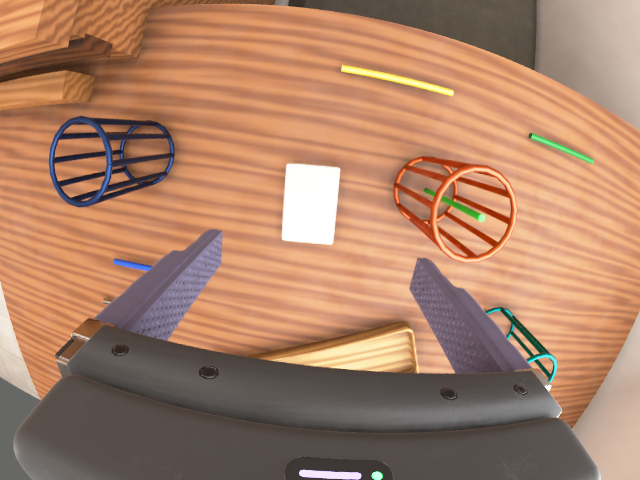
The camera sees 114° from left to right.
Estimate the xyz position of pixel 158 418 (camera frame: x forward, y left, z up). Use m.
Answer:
(0.050, 0.031, -0.034)

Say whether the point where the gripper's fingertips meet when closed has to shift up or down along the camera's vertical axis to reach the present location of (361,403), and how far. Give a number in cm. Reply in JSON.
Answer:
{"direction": "down", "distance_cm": 2.3}

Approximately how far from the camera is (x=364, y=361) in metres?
0.43

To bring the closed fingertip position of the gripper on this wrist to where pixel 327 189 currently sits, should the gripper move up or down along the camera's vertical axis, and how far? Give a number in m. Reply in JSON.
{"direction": "up", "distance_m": 0.070}

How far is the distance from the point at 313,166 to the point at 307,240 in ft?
0.28

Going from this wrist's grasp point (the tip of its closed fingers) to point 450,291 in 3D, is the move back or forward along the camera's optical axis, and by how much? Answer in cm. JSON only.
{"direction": "back", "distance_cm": 5.0}

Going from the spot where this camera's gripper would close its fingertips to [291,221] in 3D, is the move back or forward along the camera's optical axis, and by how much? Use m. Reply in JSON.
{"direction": "forward", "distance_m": 0.156}

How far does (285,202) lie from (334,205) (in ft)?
0.18

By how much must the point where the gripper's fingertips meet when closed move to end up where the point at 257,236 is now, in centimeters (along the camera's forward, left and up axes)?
(16.7, 7.3, 1.8)

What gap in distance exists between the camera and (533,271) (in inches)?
15.42

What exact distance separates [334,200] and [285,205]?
0.06 metres

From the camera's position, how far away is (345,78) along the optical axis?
1.056ft

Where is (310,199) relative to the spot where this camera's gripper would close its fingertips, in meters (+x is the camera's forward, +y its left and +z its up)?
(0.149, 0.010, 0.059)

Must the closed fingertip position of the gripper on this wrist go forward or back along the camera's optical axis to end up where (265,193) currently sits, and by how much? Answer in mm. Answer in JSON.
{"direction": "forward", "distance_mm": 152}

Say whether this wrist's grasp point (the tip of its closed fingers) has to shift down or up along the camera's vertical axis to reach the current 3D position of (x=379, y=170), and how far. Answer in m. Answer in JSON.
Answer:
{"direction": "up", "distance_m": 0.092}

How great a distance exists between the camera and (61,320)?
0.42 m

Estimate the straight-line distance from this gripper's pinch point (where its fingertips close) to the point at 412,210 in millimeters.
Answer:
199

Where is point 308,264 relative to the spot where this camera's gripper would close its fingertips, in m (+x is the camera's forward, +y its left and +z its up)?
(0.178, 0.013, -0.016)

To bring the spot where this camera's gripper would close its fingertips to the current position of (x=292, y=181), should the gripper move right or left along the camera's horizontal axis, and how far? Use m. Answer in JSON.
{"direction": "left", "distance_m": 0.030}

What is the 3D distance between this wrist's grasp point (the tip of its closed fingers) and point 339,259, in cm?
17.8
